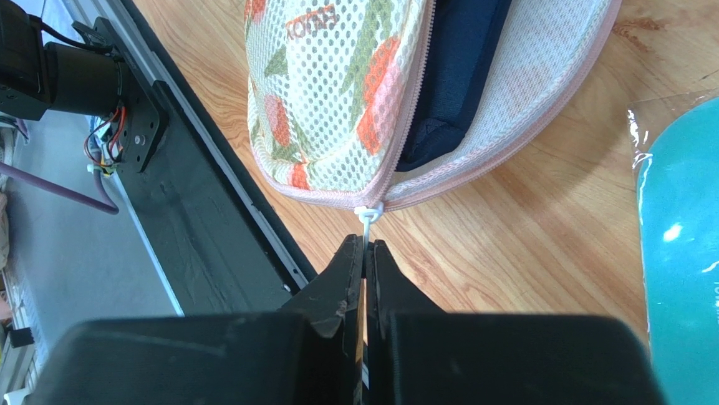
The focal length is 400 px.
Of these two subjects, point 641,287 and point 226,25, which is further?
point 226,25

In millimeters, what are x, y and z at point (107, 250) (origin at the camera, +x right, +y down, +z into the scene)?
(-285, 54, 458)

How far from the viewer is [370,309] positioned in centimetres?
8.6

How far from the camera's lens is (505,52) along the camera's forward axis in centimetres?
14.2

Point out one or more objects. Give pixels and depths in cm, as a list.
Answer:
- dark blue bra (457, 62): 14.2 cm

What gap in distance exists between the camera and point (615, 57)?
158 mm

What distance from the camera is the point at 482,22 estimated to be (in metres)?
0.143

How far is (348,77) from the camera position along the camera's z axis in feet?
0.431

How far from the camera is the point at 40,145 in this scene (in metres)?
0.618

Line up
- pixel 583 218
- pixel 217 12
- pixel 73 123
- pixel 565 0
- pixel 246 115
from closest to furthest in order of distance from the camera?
pixel 565 0 < pixel 583 218 < pixel 246 115 < pixel 217 12 < pixel 73 123

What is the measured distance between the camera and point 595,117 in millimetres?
163

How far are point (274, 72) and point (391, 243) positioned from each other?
0.117m

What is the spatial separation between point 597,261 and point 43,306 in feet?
2.413

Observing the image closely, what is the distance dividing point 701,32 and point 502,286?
0.411 feet

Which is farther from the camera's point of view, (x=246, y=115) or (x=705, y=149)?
(x=246, y=115)

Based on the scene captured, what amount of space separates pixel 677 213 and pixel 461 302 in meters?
0.098

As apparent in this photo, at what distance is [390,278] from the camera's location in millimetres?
103

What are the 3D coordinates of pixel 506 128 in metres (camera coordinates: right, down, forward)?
(0.049, -0.025, 0.132)
